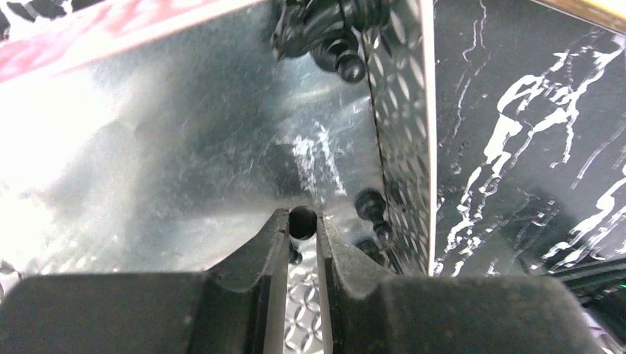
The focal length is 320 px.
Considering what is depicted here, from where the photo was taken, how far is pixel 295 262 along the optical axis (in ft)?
0.61

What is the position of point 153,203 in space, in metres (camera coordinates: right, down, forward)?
(-0.065, 0.010, 0.134)

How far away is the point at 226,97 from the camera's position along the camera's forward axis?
0.368ft

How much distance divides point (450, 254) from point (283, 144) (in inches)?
7.04

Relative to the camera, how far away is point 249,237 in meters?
0.16

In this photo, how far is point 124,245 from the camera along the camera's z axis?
0.479 ft

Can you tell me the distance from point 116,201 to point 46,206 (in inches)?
0.97

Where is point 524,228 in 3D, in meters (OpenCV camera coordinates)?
(0.169, 0.037, 0.246)

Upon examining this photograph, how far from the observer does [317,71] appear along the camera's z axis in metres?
0.11

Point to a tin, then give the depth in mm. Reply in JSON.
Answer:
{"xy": [345, 60], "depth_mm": 91}

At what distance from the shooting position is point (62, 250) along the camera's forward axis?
0.454 ft

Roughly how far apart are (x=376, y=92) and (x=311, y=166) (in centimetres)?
4.3

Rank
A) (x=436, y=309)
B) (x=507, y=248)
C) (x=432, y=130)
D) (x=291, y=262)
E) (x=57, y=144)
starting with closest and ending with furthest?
(x=436, y=309), (x=432, y=130), (x=57, y=144), (x=291, y=262), (x=507, y=248)

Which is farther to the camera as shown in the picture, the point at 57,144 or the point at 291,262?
the point at 291,262

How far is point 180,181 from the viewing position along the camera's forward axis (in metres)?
0.13

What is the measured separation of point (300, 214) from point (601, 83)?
16.8 cm

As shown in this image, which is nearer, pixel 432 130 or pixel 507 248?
pixel 432 130

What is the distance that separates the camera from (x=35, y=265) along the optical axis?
140mm
